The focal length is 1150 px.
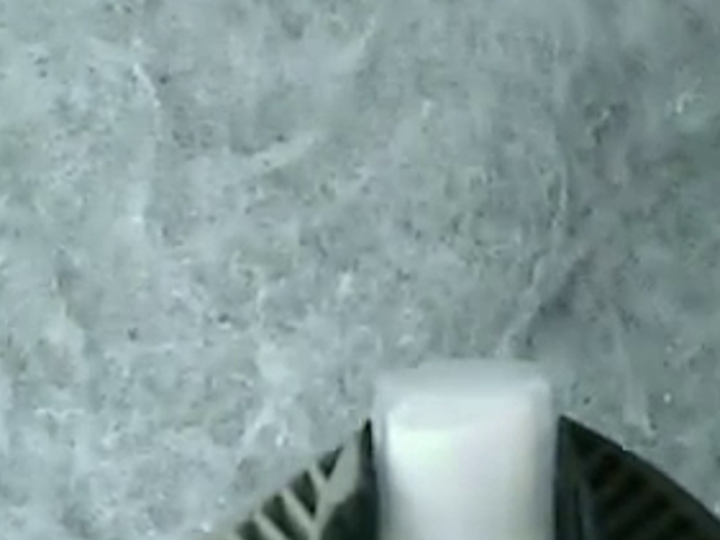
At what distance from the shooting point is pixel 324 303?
0.190m

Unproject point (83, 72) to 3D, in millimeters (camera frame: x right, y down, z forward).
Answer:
(-44, -32, 199)

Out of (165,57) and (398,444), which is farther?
(165,57)

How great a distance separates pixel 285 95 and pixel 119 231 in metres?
0.035

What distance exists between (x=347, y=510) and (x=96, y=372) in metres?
0.087

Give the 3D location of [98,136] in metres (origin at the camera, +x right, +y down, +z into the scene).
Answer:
(-0.042, -0.021, 0.198)

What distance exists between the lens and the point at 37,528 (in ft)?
0.634

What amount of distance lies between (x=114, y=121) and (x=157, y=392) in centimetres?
4.5

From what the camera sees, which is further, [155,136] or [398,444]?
[155,136]

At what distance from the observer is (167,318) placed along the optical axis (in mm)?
194

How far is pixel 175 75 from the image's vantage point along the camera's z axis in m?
0.197

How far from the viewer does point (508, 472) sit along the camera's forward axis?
12.1cm

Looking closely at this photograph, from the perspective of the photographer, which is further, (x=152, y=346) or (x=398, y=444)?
(x=152, y=346)

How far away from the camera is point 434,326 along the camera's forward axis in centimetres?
18.7

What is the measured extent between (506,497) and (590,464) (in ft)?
0.033

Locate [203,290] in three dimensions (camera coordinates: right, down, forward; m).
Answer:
(-0.025, 0.003, 0.193)

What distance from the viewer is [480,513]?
4.74 inches

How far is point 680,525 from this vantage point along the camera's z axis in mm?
109

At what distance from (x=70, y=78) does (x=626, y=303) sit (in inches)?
3.83

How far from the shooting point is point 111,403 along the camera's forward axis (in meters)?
0.194

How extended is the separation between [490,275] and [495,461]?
0.226ft
